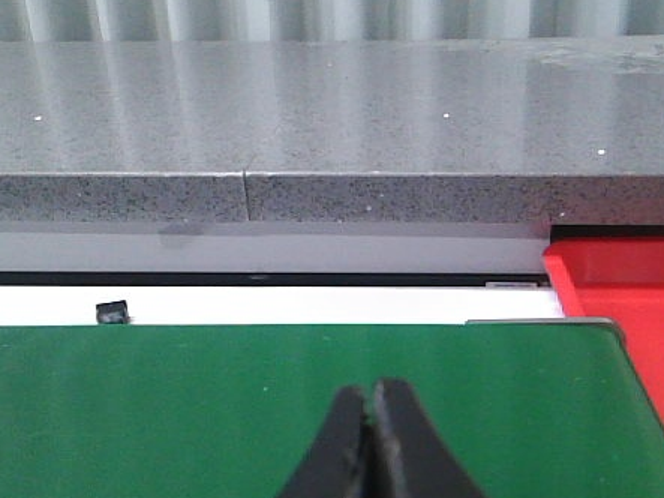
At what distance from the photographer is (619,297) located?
20.82 inches

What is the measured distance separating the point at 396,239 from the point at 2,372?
0.955ft

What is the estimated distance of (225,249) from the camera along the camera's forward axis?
1.885 feet

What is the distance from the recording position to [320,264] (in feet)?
1.886

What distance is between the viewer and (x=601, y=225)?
532 millimetres

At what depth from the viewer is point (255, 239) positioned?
568 millimetres

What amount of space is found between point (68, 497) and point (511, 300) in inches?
13.75

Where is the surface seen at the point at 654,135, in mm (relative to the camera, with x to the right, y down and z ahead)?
(252, -88, 567)

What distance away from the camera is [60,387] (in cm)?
34.5

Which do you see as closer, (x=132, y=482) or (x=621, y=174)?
(x=132, y=482)

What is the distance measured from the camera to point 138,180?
0.542m

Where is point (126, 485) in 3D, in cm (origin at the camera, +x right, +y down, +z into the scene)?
(-7.7, 8.9, 28.4)

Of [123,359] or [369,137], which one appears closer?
[123,359]

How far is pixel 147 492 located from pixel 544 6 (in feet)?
2.998

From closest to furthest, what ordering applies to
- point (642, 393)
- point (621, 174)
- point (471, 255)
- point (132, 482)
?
point (132, 482) → point (642, 393) → point (621, 174) → point (471, 255)

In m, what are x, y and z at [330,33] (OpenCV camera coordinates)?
(-0.002, -0.307, 1.051)

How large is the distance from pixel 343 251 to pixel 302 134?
0.115 m

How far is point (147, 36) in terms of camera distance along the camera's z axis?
109.7 centimetres

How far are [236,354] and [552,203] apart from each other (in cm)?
26.3

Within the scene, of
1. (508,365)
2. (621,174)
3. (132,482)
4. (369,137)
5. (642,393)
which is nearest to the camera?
(132,482)

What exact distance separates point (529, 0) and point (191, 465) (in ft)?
2.889

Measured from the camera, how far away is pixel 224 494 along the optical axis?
27.6 cm

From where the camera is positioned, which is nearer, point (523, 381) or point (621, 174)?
point (523, 381)
